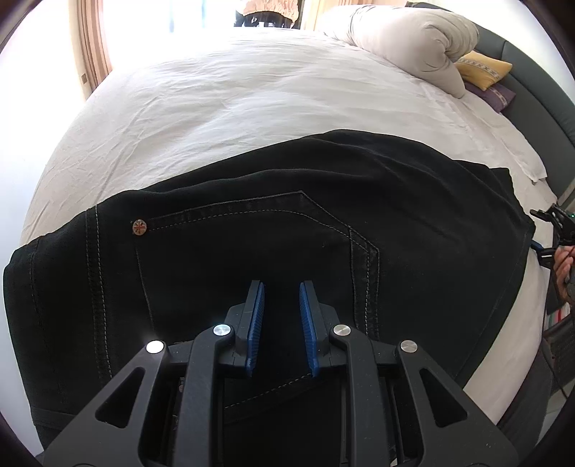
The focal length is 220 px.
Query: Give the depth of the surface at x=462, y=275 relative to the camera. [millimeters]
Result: 155 millimeters, roughly.
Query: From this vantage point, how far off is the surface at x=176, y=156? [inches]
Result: That's 7.5 inches.
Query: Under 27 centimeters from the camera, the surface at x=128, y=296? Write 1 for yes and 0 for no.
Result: 1
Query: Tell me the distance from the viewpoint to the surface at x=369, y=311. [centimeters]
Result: It's about 13.8 centimeters away.
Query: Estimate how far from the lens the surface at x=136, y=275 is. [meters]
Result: That's 0.123 meters.
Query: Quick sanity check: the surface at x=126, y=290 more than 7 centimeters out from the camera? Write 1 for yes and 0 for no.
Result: 1
